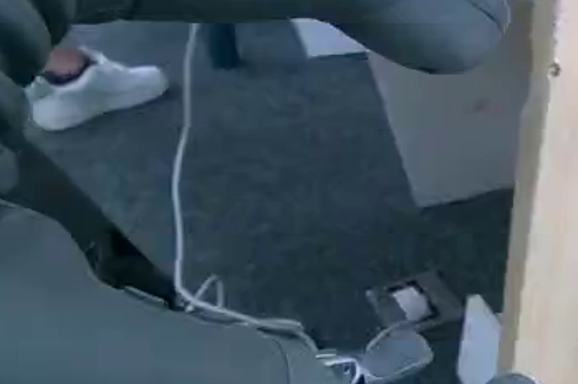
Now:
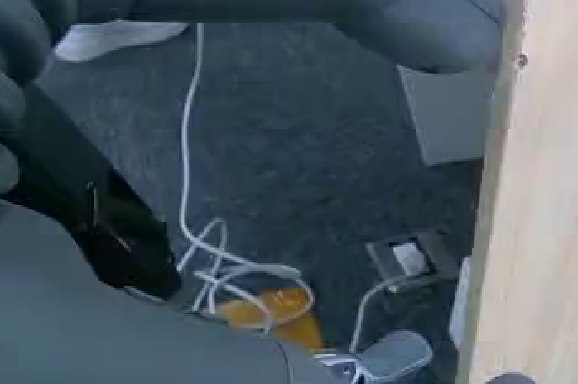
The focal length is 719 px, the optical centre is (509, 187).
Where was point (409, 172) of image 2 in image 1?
[403, 217]
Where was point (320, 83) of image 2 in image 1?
[307, 134]
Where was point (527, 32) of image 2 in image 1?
[559, 38]
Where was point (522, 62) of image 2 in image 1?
[555, 71]
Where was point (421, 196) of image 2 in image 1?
[417, 239]
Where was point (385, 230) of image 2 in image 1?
[383, 276]
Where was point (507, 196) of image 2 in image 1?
[544, 209]
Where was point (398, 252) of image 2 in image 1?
[399, 297]
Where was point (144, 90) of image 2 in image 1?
[128, 154]
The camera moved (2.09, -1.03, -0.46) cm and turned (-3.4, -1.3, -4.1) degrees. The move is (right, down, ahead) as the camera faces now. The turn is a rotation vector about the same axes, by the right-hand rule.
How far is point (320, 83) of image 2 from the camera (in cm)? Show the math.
Match in image 1: (307, 134)
Lens distortion: small
Without the rotation = (307, 134) rotated by (3.4, 1.3, 4.1) degrees = (329, 78)
Disparity in x = 329 - 320 = 9 px, too small to triangulate
Depth by eye: about 146.3 cm
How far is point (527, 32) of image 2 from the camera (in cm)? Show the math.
Match in image 1: (559, 38)
Lens distortion: small
Without the rotation = (559, 38) rotated by (3.4, 1.3, 4.1) degrees = (588, -3)
Disparity in x = 588 - 527 = 61 px
Pixels from centre = 588 - 509 = 79 px
Depth = (focal length * move right - pixels from centre * move ahead) / disparity = (719 * 2.09 - 79 * (-0.46)) / 61 = (1502.71 - (-36.34)) / 61 = 1539.05 / 61 = 25.2 cm
